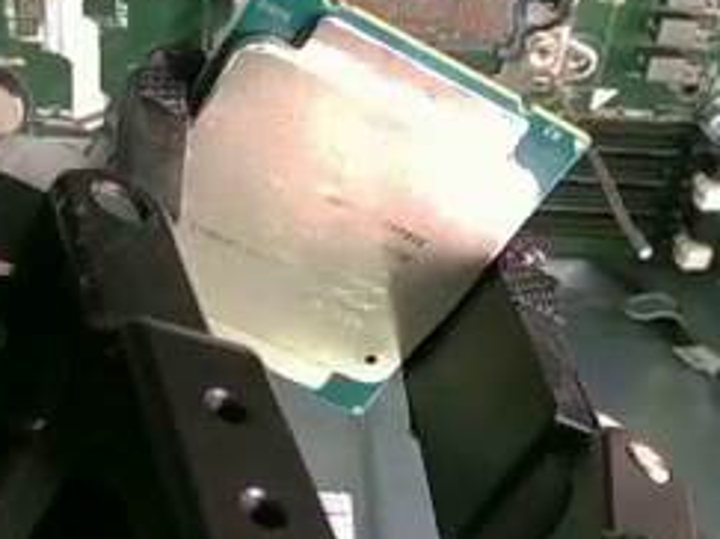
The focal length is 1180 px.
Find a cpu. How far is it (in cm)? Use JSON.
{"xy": [365, 182], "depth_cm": 14.4}
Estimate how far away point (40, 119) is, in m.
0.331
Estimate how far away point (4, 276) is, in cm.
11.3
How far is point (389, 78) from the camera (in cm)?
13.7
